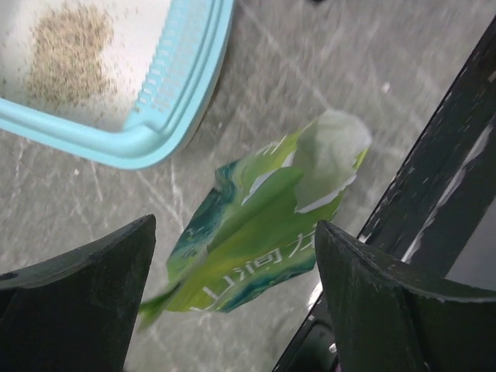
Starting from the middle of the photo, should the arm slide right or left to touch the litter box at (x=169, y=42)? left
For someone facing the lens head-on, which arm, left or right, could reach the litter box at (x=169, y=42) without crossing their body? right
